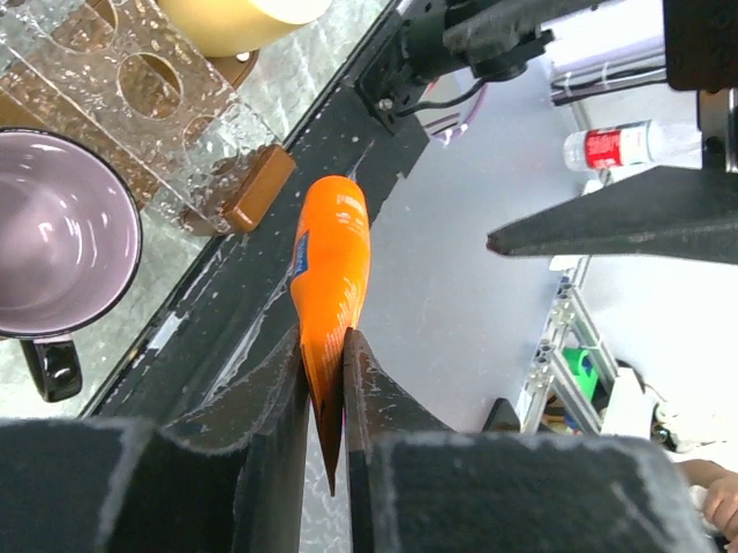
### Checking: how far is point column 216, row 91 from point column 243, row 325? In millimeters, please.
Roughly 186 mm.

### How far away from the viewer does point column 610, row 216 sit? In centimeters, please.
Roughly 15.0 cm.

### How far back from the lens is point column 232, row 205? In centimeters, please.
Roughly 29.4 cm.

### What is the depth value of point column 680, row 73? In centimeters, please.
Roughly 16.3 cm.

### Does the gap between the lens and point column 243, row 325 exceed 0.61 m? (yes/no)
No.

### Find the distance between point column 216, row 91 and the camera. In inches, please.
Roughly 11.5 in.

